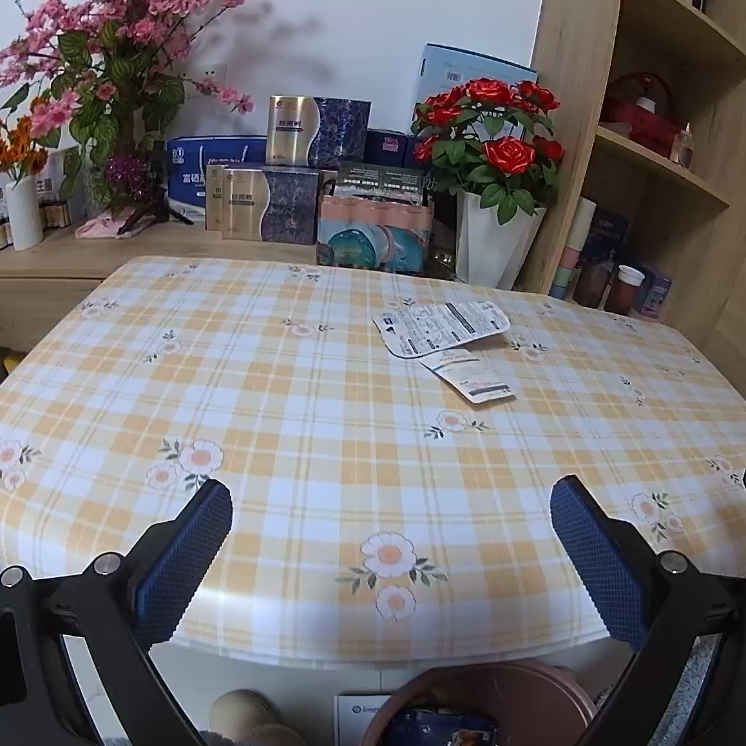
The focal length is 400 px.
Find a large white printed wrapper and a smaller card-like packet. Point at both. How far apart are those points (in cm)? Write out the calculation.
Large white printed wrapper: pixel (441, 326), depth ≈ 51.5 cm
Smaller card-like packet: pixel (472, 375), depth ≈ 43.8 cm
Difference in the image plane ≈ 6.6 cm
Depth difference = 51.5 - 43.8 = 7.7 cm
Straight-line distance = √(difference in the image plane² + depth difference²) = √(6.6² + 7.7²) = 10.1 cm
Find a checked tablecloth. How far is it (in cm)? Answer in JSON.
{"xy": [295, 428], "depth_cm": 35.1}
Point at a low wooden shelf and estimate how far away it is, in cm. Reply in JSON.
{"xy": [69, 261], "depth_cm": 65.8}
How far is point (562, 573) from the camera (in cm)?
26.2
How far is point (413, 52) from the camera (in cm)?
73.9
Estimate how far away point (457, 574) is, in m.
0.256
